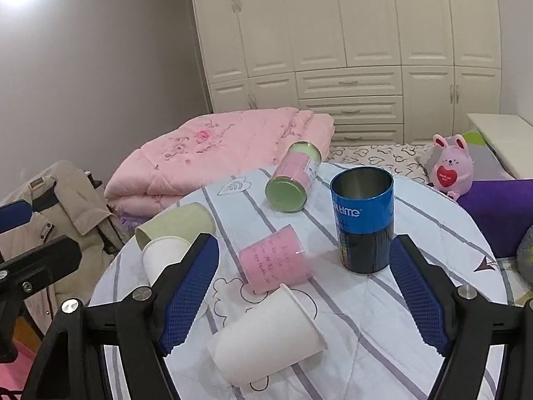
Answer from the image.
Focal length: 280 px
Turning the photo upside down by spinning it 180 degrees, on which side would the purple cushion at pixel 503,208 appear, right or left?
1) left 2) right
1

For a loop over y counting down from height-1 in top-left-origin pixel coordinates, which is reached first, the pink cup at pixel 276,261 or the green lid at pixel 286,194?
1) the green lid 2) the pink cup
2

